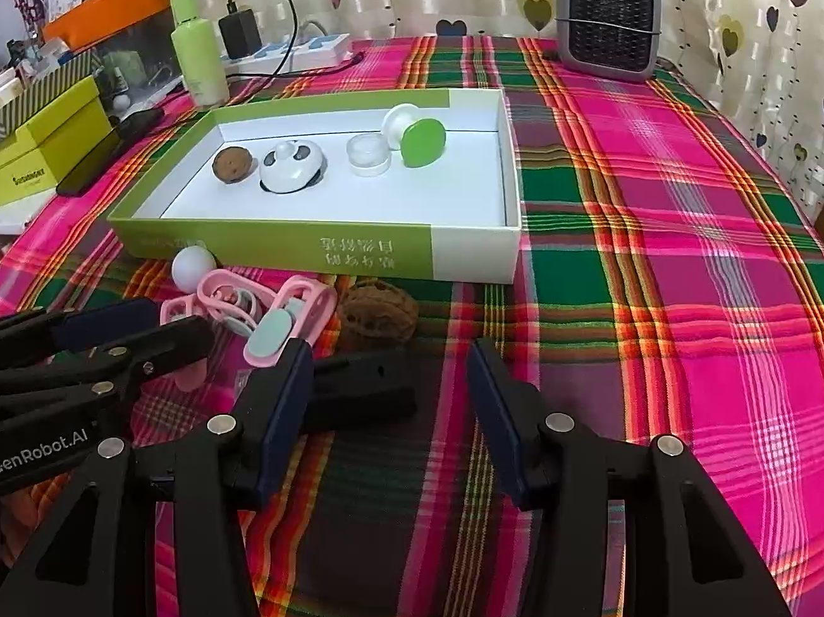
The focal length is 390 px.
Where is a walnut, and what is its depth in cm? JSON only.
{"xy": [377, 317], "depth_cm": 14.6}
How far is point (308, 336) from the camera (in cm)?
15.8
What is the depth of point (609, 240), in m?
0.183
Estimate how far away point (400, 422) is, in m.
0.137
